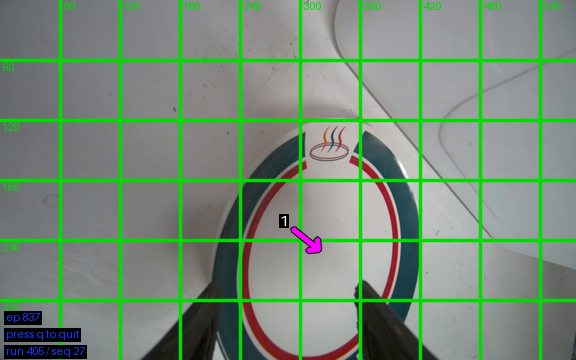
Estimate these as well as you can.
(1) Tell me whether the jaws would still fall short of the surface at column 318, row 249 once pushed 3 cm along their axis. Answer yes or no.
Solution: Yes
